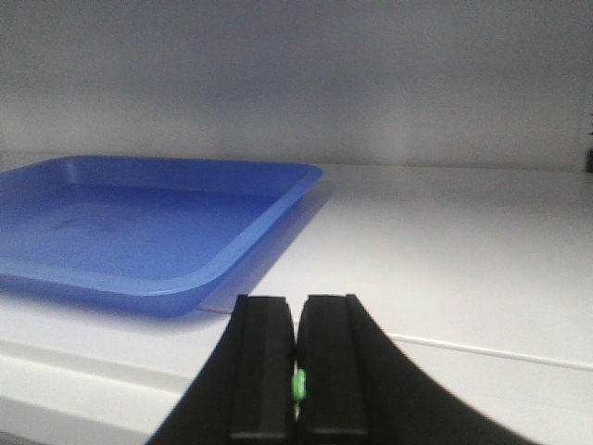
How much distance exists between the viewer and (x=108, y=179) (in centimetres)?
52.4

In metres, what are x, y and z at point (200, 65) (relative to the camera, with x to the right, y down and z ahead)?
(-0.126, -0.187, 0.614)

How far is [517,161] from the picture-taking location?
52.9 cm

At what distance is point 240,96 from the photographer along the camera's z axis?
0.610 meters

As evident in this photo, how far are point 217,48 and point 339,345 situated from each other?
56.6 centimetres

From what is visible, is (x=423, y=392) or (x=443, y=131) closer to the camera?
(x=423, y=392)

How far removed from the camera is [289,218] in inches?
15.97

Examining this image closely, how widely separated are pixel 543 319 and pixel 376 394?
0.208 metres

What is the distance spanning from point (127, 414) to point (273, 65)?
1.544 feet

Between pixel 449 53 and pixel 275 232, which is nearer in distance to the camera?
pixel 275 232

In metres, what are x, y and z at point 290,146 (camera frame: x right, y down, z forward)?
(-0.007, -0.078, 0.609)

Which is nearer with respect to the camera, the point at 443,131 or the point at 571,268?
the point at 571,268

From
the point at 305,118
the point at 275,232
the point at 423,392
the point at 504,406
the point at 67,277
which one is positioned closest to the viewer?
the point at 423,392

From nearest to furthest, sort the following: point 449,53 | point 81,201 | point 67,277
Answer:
point 67,277
point 81,201
point 449,53

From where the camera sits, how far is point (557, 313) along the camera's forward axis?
0.249m

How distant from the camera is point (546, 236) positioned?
346mm

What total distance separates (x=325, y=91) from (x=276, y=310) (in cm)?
49.4

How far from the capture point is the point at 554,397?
0.631 ft

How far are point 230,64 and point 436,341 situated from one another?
1.556ft

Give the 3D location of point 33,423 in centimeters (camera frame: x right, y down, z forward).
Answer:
(-11.9, 9.9, 21.1)

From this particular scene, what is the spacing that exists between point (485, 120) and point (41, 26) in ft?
2.048

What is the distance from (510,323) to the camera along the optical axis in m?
0.244

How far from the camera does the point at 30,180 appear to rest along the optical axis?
49.4cm
